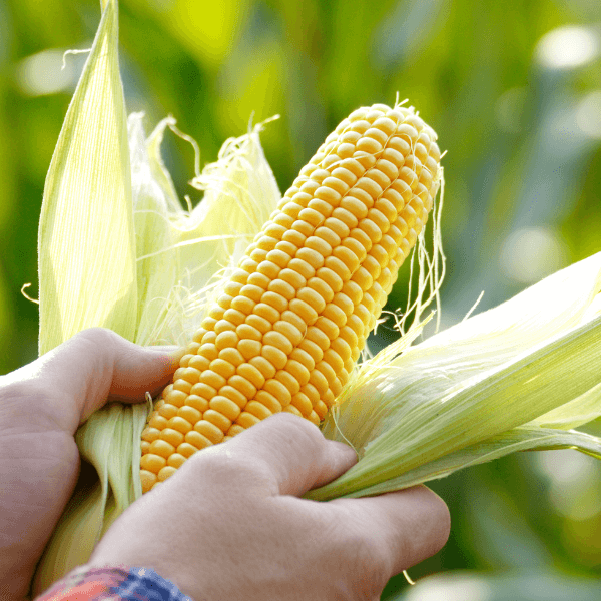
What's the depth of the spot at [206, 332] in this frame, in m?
0.322 meters
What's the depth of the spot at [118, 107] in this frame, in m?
0.346 meters
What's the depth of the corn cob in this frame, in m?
0.315 meters
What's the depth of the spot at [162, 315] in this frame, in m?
0.365 meters
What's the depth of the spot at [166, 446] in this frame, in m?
0.300 meters
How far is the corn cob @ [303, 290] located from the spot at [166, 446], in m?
0.070 meters
